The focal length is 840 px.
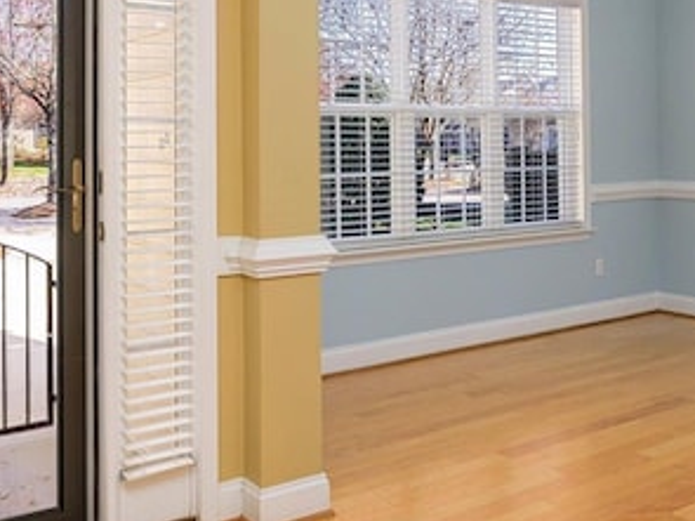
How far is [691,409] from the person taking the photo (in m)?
4.14

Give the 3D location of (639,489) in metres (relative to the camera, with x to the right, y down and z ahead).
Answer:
(1.06, 0.82, 3.21)

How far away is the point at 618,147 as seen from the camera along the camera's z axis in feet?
19.5

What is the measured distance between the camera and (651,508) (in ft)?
10.0

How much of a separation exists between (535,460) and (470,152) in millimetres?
2212

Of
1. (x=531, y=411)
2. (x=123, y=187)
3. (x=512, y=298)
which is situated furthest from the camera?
(x=512, y=298)

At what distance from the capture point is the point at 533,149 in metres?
5.47

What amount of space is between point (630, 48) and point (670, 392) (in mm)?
2657

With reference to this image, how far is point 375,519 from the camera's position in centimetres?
291

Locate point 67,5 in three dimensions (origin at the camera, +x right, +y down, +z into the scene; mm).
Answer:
(-873, -792, 2518)

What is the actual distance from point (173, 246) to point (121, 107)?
47cm

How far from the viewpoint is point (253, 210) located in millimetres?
2757

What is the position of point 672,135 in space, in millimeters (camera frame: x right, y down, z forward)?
(2318, -906, 6124)

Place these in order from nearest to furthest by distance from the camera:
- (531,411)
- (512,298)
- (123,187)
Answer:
(123,187) → (531,411) → (512,298)

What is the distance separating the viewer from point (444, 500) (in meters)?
3.07

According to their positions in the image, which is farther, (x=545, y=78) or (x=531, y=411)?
(x=545, y=78)

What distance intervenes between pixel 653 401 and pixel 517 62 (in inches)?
87.9

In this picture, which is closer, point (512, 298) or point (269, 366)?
point (269, 366)

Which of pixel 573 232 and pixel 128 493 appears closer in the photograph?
pixel 128 493

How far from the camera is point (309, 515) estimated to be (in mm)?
2905

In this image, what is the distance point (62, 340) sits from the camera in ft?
8.61

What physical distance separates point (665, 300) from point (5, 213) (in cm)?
495

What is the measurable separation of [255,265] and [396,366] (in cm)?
224
